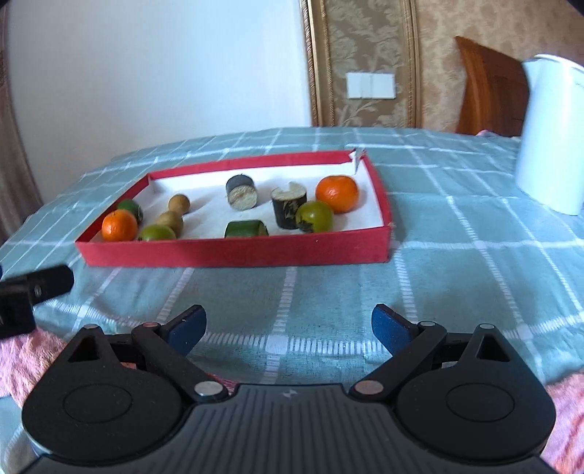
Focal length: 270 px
**The red tray seen at 234,251 is how far from the camera in cm? Round it. Leave out the unit.**
21

**The spot at pixel 188,178 is how far from the camera in cm? Round it. Leave out the unit.**
37

**The spot at pixel 522,202 is how far from the camera in cm? Round it. Leave out the unit.**
27

